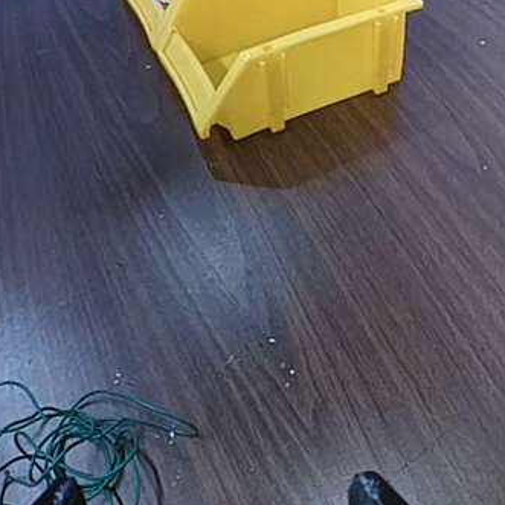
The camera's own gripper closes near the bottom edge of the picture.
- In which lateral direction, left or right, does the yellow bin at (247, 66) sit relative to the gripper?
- Right.
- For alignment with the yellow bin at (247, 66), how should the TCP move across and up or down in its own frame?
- 2.2 cm right / 5.3 cm up.
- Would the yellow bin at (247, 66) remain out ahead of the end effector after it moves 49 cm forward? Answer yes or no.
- No.
